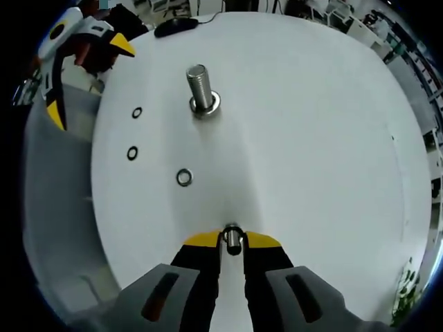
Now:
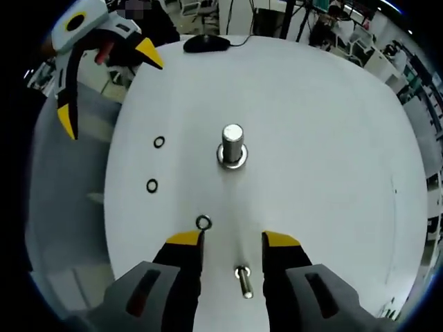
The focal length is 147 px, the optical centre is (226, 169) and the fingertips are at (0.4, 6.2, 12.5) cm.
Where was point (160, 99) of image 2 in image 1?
[136, 80]
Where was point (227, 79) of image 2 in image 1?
[197, 50]
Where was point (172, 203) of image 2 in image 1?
[152, 165]
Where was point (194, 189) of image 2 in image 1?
[172, 146]
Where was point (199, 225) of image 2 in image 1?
[180, 180]
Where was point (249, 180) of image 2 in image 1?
[227, 126]
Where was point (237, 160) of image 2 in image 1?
[210, 106]
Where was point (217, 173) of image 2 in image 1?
[192, 124]
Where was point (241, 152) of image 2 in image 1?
[214, 98]
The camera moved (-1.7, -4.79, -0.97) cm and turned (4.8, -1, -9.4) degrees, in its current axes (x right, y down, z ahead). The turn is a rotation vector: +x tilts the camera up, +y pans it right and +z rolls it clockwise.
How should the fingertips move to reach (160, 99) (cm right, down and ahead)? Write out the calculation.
In image 1: (136, 80)
Lens distortion: too large to triangulate
Estimated depth ≈ 21.7 cm
Right of the camera ≈ -11.4 cm
Down from the camera ≈ -12.0 cm
Offset = (right, down, depth) - fingertips = (-11.4, -12.0, 21.7) - (0.4, 6.2, 12.5) = (-11.8, -18.2, 9.2) cm
Between the fingers? no
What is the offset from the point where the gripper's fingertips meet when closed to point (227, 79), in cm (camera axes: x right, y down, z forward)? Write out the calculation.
In image 1: (197, 50)
Lens distortion: too large to triangulate
Estimated depth ≈ 22.5 cm
Right of the camera ≈ 0.1 cm
Down from the camera ≈ -15.7 cm
Offset = (right, down, depth) - fingertips = (0.1, -15.7, 22.5) - (0.4, 6.2, 12.5) = (-0.3, -21.9, 10.0) cm
Between the fingers? no
